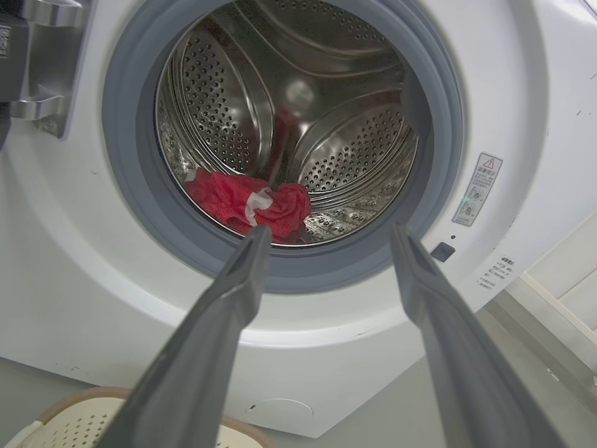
The actual distance between the spot at 366,307 and the spot at 514,330 is close to 1514 millimeters.
In the depth comparison of the spot at 345,340 and the spot at 410,295, the closer one is the spot at 410,295.
For the spot at 514,330 versus the spot at 504,171, closer to the camera is the spot at 504,171.
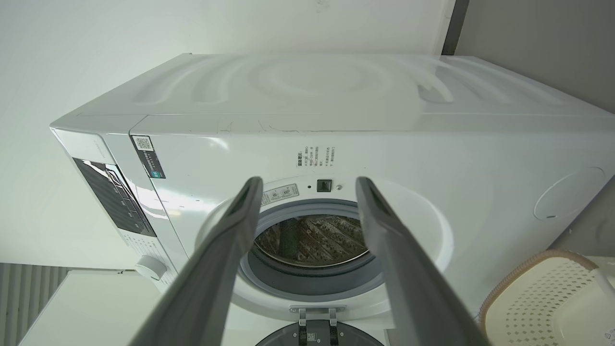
The actual distance between the spot at 332,325 and the spot at 392,85 is close to 567 millimeters.
In the depth comparison of the spot at 89,144 and the spot at 479,262, the closer one is the spot at 89,144.
For the spot at 392,85 versus the spot at 287,125, closer to the camera is the spot at 287,125.
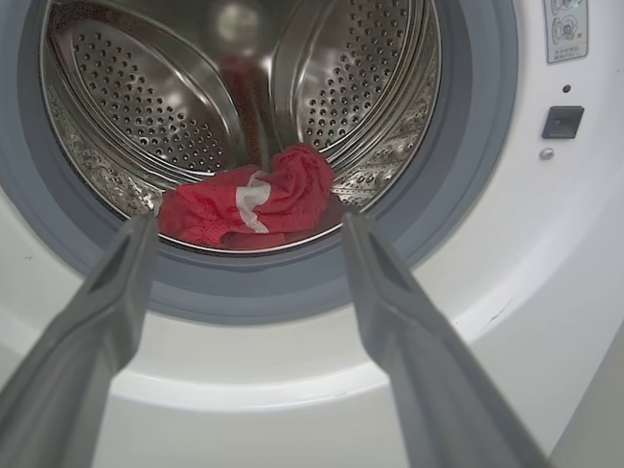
The actual distance between the spot at 609,141 and the spot at 127,76 is close to 582 millimeters.
For the spot at 76,184 versus the spot at 127,76, closer to the camera is the spot at 76,184.
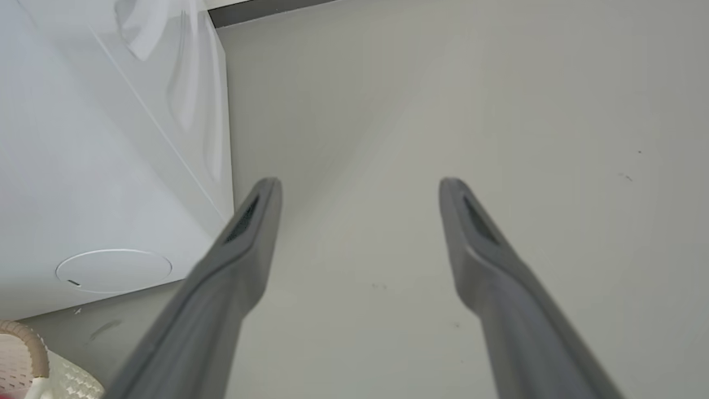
The actual distance between the spot at 282,273 and the spot at 314,230 is close to 73 millimeters.
For the spot at 378,332 versus the spot at 52,30, closer to the camera is the spot at 52,30.
